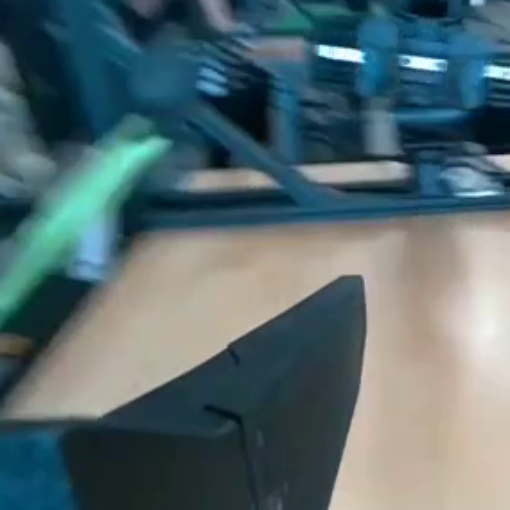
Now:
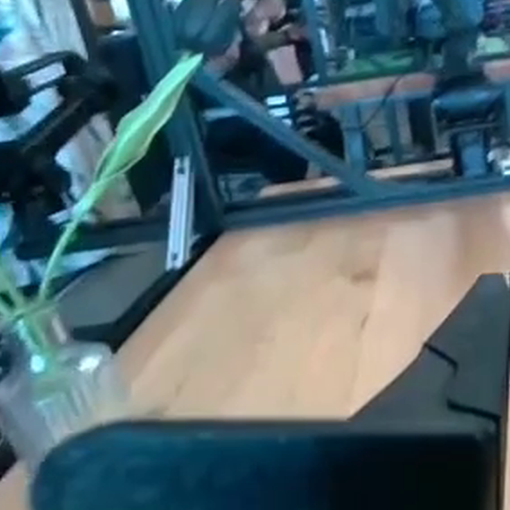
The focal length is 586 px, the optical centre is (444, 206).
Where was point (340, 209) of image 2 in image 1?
[278, 217]
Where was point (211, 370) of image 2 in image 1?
hidden
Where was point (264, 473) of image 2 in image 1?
on the gripper
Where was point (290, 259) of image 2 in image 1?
[222, 279]
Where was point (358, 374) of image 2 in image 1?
hidden
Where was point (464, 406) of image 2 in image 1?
on the gripper
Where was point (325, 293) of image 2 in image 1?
hidden
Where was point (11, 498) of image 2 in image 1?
out of view
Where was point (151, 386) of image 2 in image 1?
hidden
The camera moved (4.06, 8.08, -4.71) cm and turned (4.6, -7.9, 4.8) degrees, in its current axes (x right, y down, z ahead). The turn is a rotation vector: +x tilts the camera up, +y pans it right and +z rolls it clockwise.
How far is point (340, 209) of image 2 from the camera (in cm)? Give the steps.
In image 1: (278, 217)
Lens distortion: small
Without the rotation = (278, 217) rotated by (-4.6, 7.9, -4.8) degrees = (365, 273)
Disparity in y = 273 - 209 = 64 px
Pixels from centre = 273 - 206 = 67 px
Depth = (focal length * move down - pixels from centre * move ahead) / disparity = (586 * 8.08 - 67 * (-4.71)) / 64 = (4734.88 - (-315.57)) / 64 = 5050.45 / 64 = 78.9 cm
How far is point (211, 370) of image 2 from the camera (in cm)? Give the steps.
In image 1: hidden, so can't triangulate
Estimated depth ~ 47.2 cm
